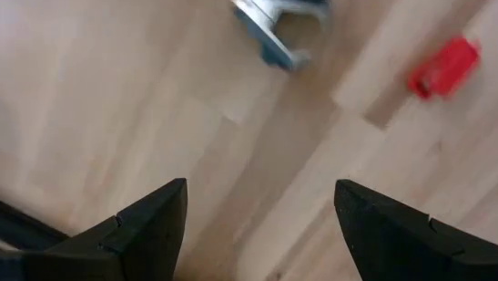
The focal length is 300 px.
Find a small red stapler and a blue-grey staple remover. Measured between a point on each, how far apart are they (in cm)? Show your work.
Small red stapler: pixel (444, 67), depth: about 16.9 cm
Blue-grey staple remover: pixel (261, 12), depth: about 17.2 cm
Gap across the image: about 11.0 cm
Depth gap = 17.2 - 16.9 = 0.3 cm
Total distance = sqrt(gap across the image^2 + depth gap^2) = sqrt(11.0^2 + 0.3^2) = 11.0 cm
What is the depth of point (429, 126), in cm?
19.9
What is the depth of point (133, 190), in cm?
24.5
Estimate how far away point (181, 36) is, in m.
0.199
